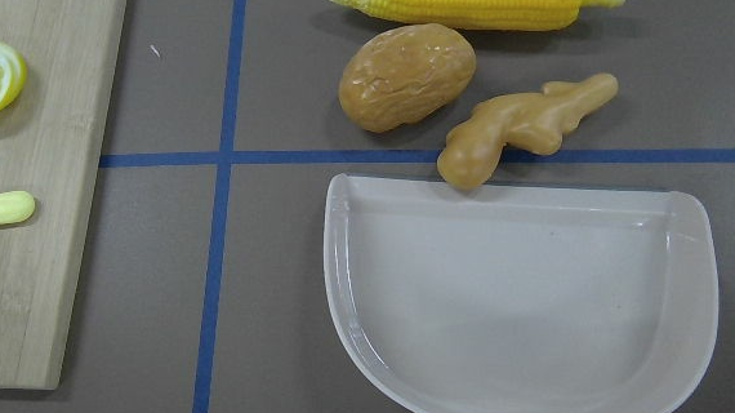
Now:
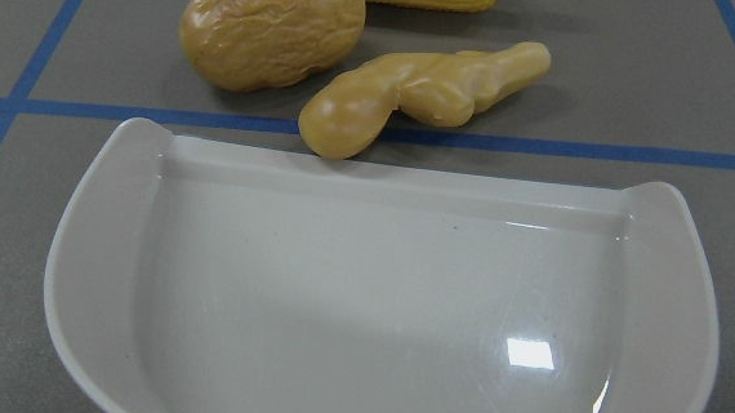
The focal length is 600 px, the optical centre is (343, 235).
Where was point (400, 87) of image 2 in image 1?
[507, 129]
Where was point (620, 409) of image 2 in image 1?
[659, 352]
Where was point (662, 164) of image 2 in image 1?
[699, 163]
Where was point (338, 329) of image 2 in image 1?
[482, 312]
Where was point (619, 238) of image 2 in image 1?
[663, 231]
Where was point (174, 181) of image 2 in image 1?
[356, 213]
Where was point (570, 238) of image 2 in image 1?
[630, 233]
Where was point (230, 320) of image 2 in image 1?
[414, 312]
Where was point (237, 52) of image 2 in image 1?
[388, 114]
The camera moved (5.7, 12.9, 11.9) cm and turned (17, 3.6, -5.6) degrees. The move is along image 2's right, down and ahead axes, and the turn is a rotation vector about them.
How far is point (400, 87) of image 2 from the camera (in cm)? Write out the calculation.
Match in image 1: (507, 129)
Lens distortion: small
Corrected for the turn = (507, 129) rotated by (-17, -3.6, 5.6) degrees = (467, 323)
Parallax in y = 323 - 87 = 236 px
Pixels from centre = 323 - 235 = 88 px
Depth = (focal length * move down - pixels from centre * move ahead) / parallax = (600 * 12.9 - 88 * 11.9) / 236 = (7740 - 1047.2) / 236 = 6692.8 / 236 = 28.4 cm
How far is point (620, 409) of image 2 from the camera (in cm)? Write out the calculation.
Match in image 1: (659, 352)
Lens distortion: small
Corrected for the turn = (659, 352) rotated by (-17, -3.6, 5.6) degrees = (623, 580)
Parallax in y = 580 - 409 = 171 px
Pixels from centre = 580 - 235 = 345 px
Depth = (focal length * move down - pixels from centre * move ahead) / parallax = (600 * 12.9 - 345 * 11.9) / 171 = (7740 - 4105.5) / 171 = 3634.5 / 171 = 21.3 cm
